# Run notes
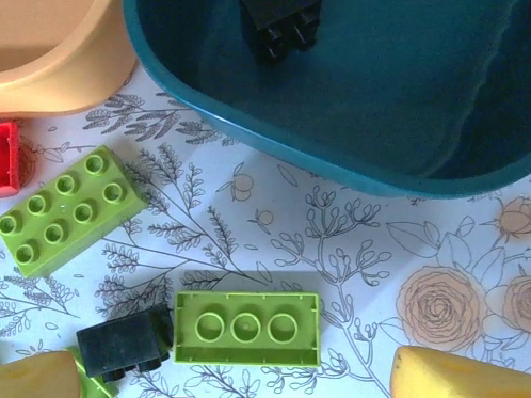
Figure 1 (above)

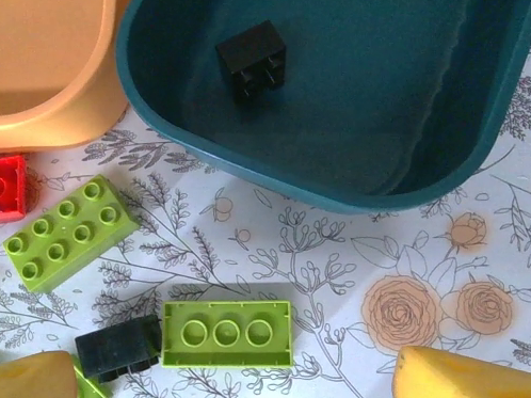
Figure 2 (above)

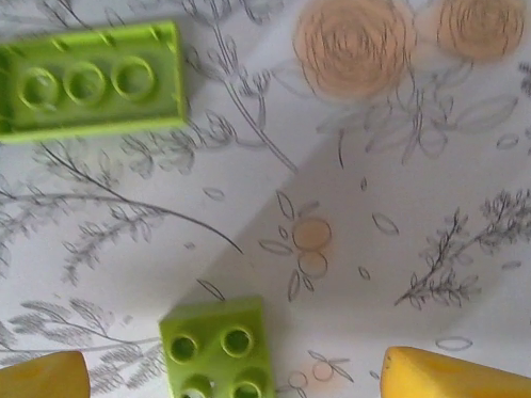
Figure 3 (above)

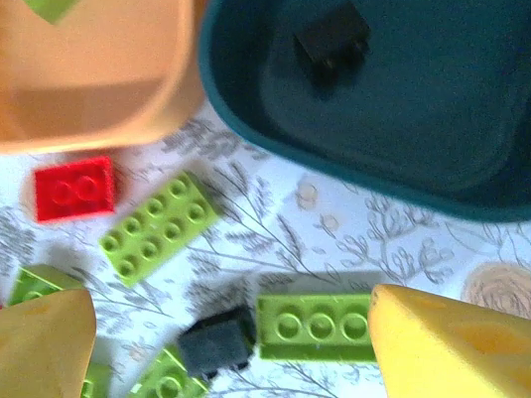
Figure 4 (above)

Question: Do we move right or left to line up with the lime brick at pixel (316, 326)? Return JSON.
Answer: {"value": "right"}

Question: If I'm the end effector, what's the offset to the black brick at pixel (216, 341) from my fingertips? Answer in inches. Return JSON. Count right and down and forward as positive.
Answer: {"right_in": -0.2, "down_in": 3.2, "forward_in": 2.3}

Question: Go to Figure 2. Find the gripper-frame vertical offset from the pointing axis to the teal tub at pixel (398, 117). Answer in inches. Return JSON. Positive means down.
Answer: {"down_in": -0.9}

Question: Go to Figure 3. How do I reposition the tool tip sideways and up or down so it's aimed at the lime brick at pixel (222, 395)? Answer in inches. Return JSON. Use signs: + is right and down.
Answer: {"right_in": -0.1, "down_in": 1.3}

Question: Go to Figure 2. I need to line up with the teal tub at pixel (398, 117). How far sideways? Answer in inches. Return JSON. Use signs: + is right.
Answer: {"right_in": 3.7}

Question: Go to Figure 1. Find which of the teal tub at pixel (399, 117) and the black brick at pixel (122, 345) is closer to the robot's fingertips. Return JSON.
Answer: {"value": "black brick"}

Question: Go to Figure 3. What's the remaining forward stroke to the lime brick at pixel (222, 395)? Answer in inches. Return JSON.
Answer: {"value_in": 0.8}

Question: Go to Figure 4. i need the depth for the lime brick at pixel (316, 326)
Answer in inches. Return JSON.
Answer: {"value_in": 7.6}

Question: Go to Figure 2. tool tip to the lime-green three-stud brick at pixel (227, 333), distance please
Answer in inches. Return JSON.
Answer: {"value_in": 4.6}

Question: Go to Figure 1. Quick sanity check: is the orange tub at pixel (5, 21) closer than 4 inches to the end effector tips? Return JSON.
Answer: {"value": false}

